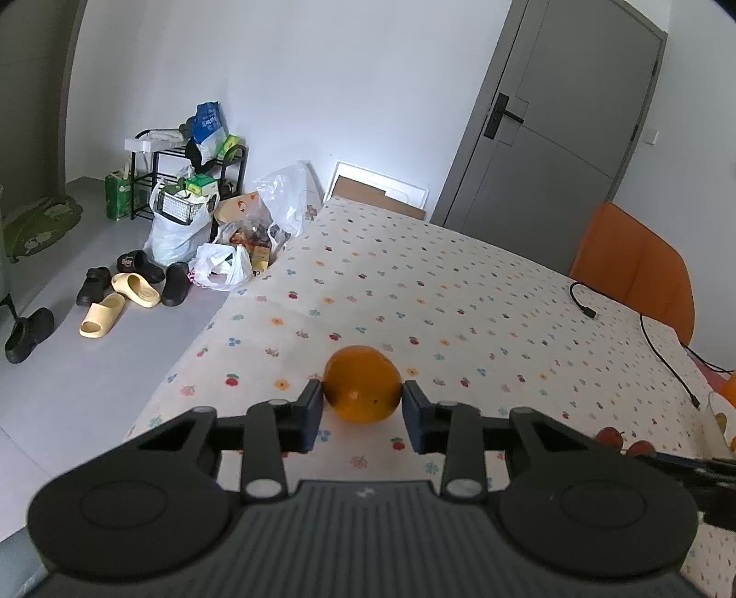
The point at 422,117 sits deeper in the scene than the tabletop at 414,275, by 42.6 in.
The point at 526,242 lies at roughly 63.9 in from the camera.
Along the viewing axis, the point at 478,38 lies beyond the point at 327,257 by 33.3 in.
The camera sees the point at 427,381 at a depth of 8.2 in.
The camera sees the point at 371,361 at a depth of 5.7 in.
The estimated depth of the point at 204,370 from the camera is 6.5 in.
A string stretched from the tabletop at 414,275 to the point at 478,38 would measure 60.3 in.
